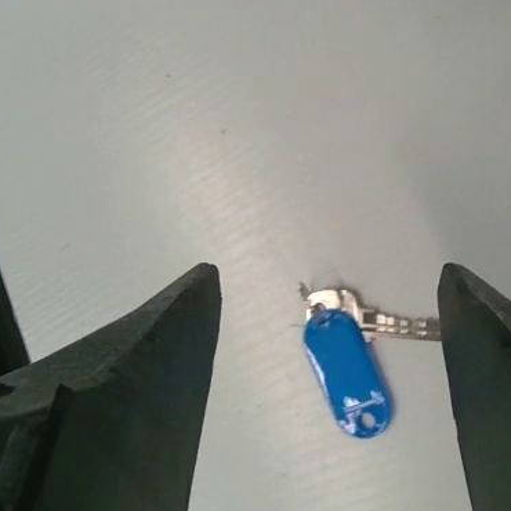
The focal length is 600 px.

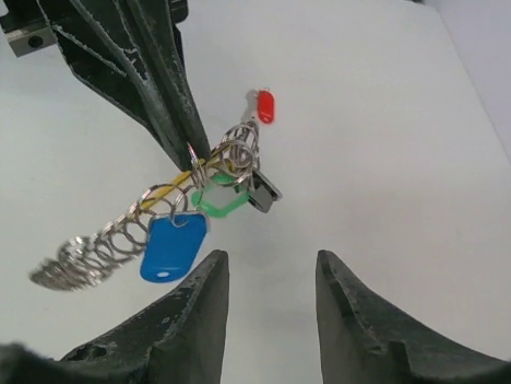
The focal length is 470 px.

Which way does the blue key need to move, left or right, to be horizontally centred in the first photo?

Left

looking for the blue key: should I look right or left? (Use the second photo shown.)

Left

